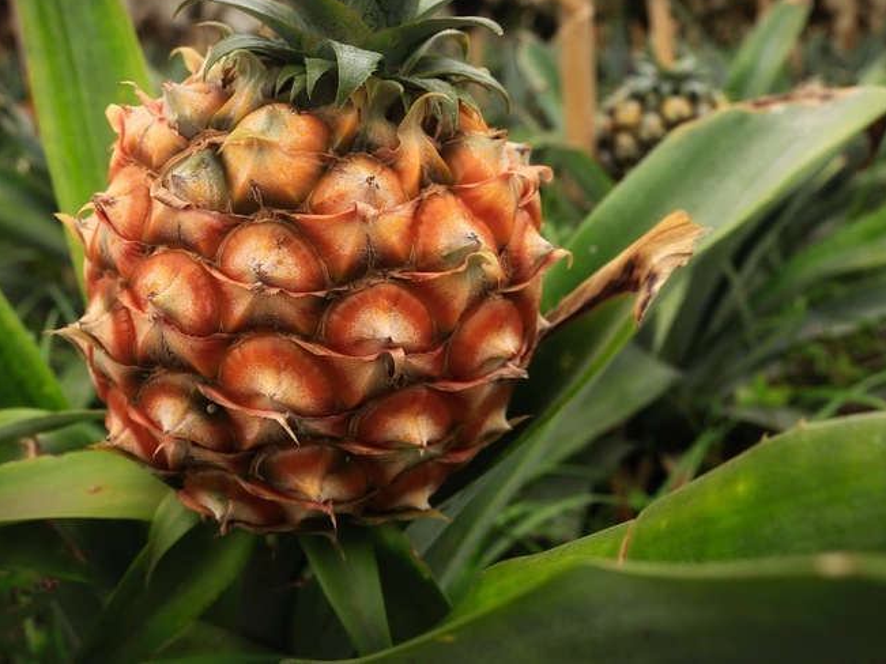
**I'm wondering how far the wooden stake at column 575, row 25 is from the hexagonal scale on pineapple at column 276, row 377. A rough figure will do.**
54 centimeters

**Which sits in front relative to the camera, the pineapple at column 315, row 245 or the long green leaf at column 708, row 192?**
The pineapple

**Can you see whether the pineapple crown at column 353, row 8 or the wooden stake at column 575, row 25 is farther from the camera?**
The wooden stake

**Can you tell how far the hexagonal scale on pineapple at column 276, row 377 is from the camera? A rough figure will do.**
33 centimeters

